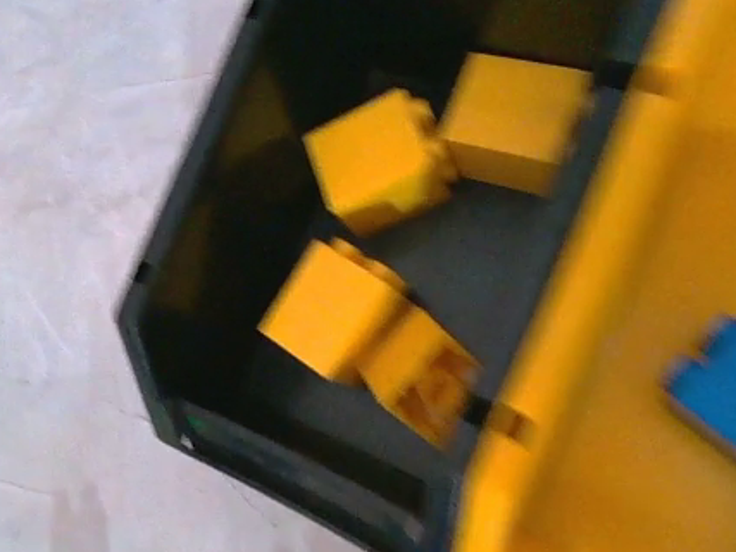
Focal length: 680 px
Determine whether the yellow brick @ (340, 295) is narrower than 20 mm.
No
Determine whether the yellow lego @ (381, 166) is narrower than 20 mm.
No
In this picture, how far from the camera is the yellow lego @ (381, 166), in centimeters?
23.2
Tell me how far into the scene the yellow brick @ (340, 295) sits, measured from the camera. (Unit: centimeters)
23.2
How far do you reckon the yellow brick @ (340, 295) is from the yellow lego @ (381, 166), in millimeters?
47
